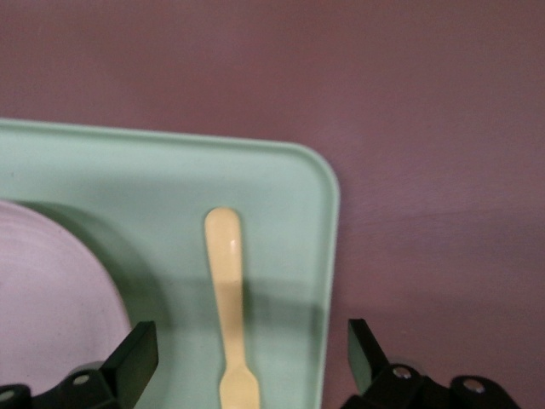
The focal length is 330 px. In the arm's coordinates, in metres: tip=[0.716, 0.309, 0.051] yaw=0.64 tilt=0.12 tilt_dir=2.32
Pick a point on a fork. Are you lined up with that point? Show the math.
Fork: pixel (230, 308)
Spot straight below the gripper: (258, 297)
Error right in the picture ≈ -0.018 m
Error up in the picture ≈ -0.005 m
Picture right, in the arm's axes = (cos(yaw), sin(yaw)) = (cos(0.64), sin(0.64)) = (0.802, 0.597)
Picture up, in the arm's axes = (-sin(yaw), cos(yaw)) = (-0.597, 0.802)
Move = error right × picture right + error up × picture up = -0.018 × (0.802, 0.597) + (-0.005) × (-0.597, 0.802) = (-0.011, -0.015) m
New position = tip + move = (0.716, 0.309) + (-0.011, -0.015) = (0.705, 0.294) m
Distance to move = √((-0.011)² + (-0.015)²) = 0.019 m
Lined up (within 0.02 m)? 0.019 < 0.02, so yes
